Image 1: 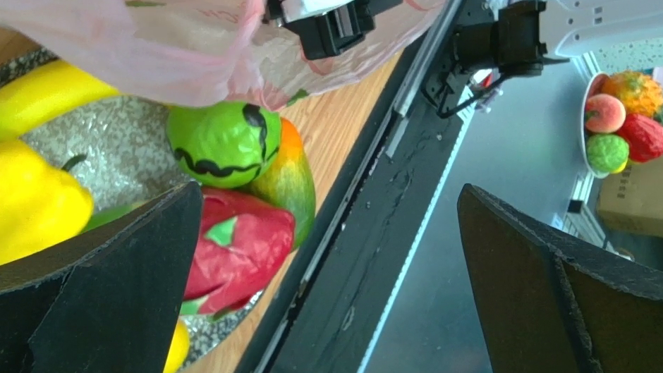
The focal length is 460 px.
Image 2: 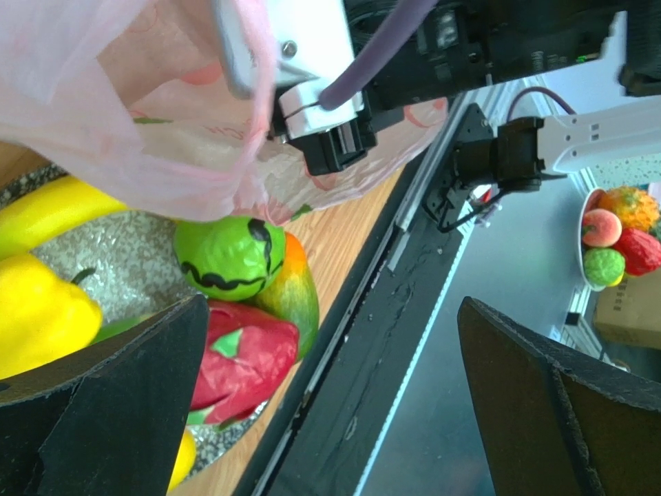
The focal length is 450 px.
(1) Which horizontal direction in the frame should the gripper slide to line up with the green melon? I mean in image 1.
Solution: left
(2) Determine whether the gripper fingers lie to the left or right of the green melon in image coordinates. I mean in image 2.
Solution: right
